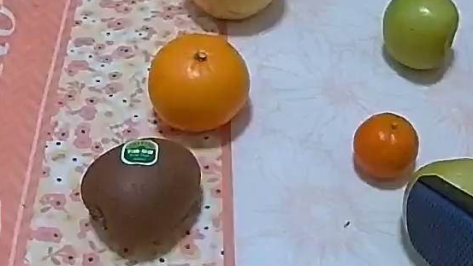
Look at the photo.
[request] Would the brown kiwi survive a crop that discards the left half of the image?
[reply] no
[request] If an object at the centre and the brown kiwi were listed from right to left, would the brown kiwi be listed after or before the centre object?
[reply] after
